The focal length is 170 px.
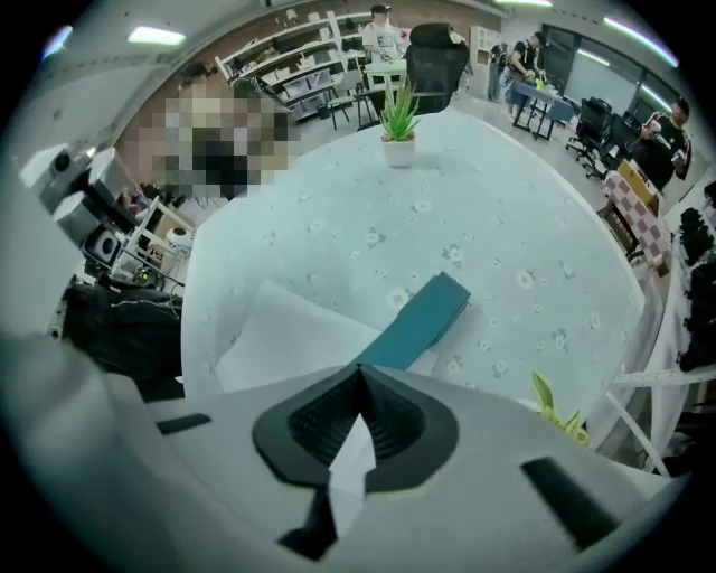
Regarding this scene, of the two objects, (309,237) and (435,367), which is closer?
(435,367)

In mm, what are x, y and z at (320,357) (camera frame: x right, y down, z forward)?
(-40, 79, 161)

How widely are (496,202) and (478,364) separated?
8.46 inches

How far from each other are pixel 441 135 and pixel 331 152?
0.239 m

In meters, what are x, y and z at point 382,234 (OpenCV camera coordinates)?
(0.027, -0.056, 0.201)

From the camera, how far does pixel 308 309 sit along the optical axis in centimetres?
18.3

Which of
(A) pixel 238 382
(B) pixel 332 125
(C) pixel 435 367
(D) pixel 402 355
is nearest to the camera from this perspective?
(D) pixel 402 355

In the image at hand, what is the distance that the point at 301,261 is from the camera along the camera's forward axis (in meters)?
0.210

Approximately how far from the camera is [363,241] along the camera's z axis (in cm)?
20.2

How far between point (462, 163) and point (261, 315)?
387 millimetres

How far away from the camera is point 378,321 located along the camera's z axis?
16.3 cm

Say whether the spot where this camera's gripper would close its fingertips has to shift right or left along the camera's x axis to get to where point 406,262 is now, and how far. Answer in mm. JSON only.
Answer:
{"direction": "right", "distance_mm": 59}

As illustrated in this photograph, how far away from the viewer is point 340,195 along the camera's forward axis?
0.801ft

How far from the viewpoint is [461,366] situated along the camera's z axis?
13.1 cm

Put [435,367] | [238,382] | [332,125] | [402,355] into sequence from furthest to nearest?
[332,125], [238,382], [435,367], [402,355]

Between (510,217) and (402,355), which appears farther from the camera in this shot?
(510,217)

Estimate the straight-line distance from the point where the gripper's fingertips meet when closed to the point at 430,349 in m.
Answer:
0.082

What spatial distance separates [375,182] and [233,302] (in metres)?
0.281

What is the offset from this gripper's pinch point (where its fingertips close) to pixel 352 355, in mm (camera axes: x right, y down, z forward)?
(0, 20, 49)

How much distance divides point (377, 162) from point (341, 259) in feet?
0.658

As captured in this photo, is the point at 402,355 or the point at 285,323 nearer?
the point at 402,355

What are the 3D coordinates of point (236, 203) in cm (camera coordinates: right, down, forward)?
(-29.0, -18.2, 32.3)

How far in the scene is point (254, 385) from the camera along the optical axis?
0.528 ft

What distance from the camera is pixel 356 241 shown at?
0.204 meters

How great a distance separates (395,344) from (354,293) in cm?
8.3

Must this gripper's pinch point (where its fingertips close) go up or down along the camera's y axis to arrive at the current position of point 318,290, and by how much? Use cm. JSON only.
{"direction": "up", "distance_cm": 4.1}

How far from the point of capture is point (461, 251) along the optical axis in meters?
0.172
